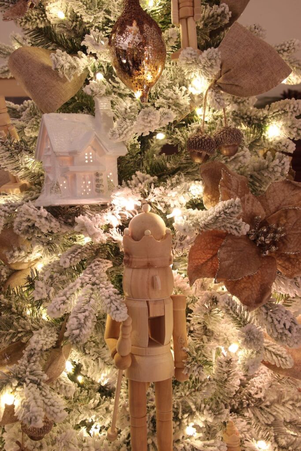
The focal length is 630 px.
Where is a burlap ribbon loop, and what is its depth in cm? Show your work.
Location: (248, 64)
Endpoints: (224, 38), (271, 88)
Size in the image = sqrt((271 - 224)^2 + (88 - 38)^2) = 69 px
Physical size: about 9.3 cm
Distance = focal length * physical size / size in the image = 630 * 9.3 / 69 = 84.9 cm
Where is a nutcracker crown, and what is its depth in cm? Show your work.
Location: (147, 241)
Endpoints: (146, 204), (148, 267)
Size in the image = sqrt((148 - 146)^2 + (267 - 204)^2) = 63 px
Physical size: about 8.1 cm
Distance = focal length * physical size / size in the image = 630 * 8.1 / 63 = 81.0 cm
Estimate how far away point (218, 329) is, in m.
0.90
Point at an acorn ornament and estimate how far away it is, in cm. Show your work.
Location: (201, 147)
Endpoints: (199, 164), (202, 132)
Size in the image = sqrt((202 - 199)^2 + (164 - 132)^2) = 32 px
Physical size: about 4.3 cm
Distance = focal length * physical size / size in the image = 630 * 4.3 / 32 = 84.7 cm
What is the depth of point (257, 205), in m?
0.83
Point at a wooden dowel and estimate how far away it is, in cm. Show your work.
Location: (115, 410)
Endpoints: (111, 440), (120, 369)
Size in the image = sqrt((120 - 111)^2 + (440 - 369)^2) = 72 px
Physical size: about 9.7 cm
Distance = focal length * physical size / size in the image = 630 * 9.7 / 72 = 84.9 cm
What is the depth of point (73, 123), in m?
0.88
